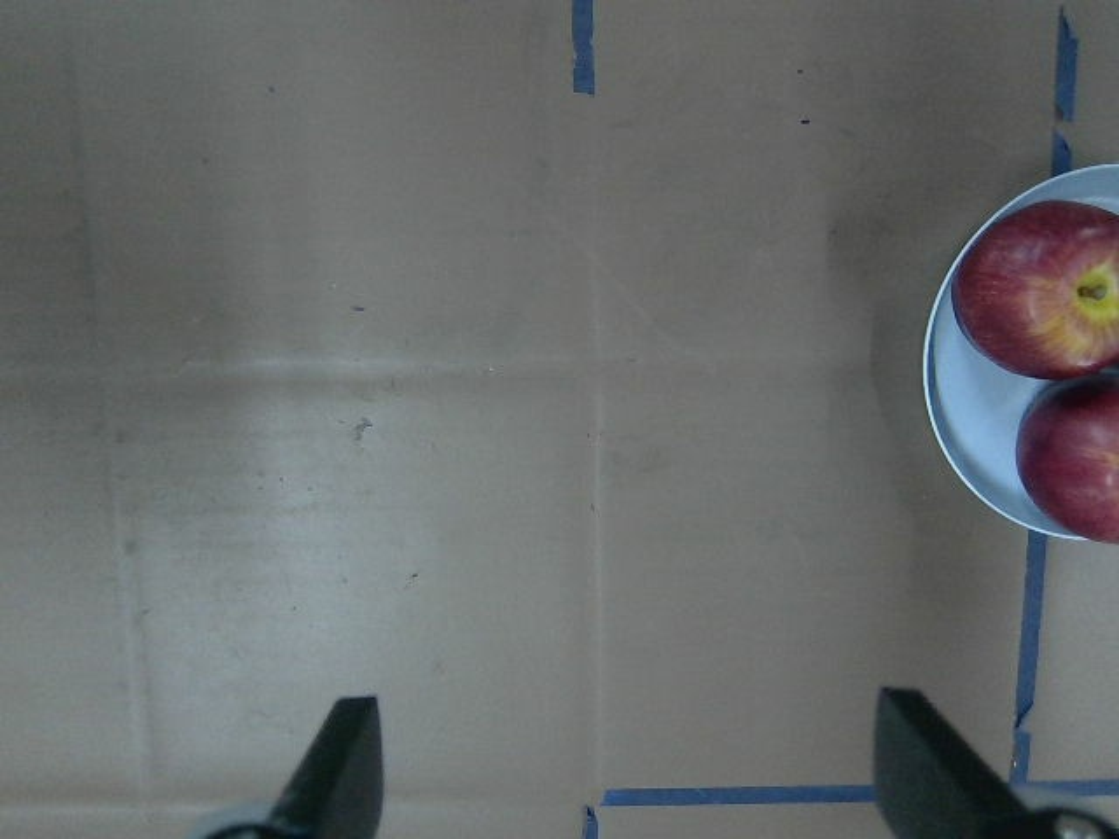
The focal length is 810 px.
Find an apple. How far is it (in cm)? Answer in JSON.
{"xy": [1035, 284], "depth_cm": 33.8}
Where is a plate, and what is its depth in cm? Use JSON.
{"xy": [976, 401], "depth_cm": 40.5}
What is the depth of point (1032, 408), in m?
0.399
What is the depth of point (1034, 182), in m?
0.398
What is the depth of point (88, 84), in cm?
38.9
